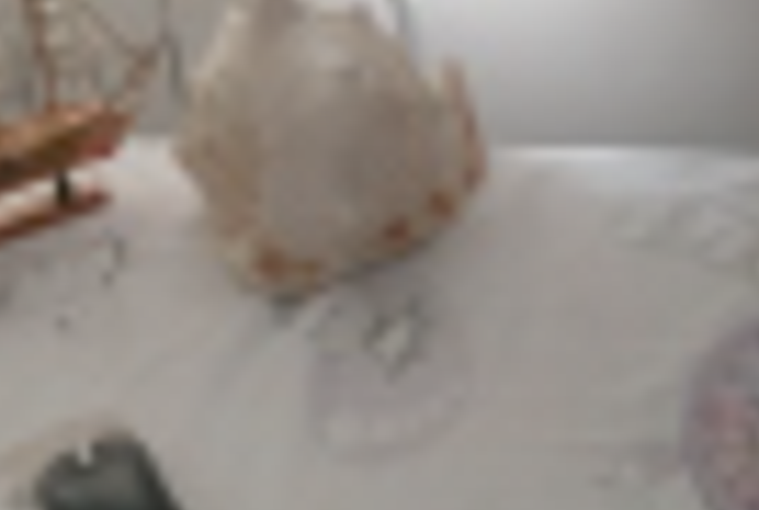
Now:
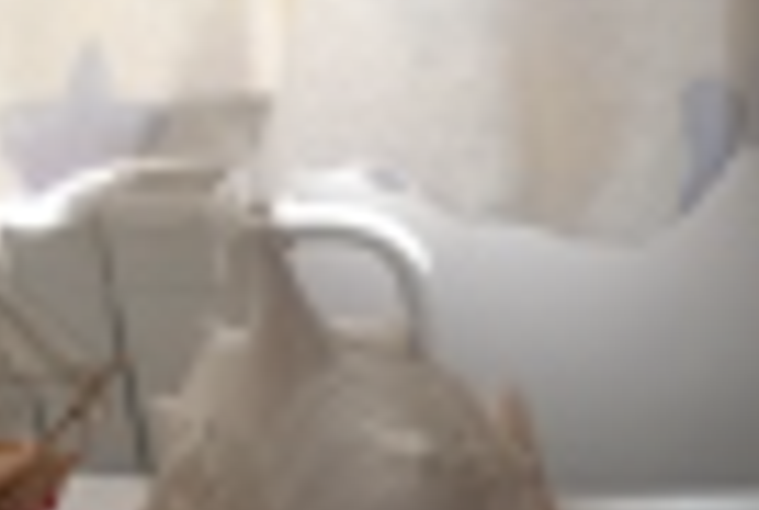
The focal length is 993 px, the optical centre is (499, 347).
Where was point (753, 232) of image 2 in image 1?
out of view
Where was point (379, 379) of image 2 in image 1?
[332, 31]
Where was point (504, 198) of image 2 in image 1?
out of view
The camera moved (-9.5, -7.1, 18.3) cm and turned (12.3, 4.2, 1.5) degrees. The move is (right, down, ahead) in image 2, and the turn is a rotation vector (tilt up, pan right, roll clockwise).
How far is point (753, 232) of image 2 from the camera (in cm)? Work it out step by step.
Same point in image 1: out of view, so can't triangulate
Depth by eye ≈ 70.5 cm
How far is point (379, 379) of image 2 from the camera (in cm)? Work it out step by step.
Same point in image 1: (332, 31)
Lens distortion: too large to triangulate
Depth by eye ≈ 39.4 cm
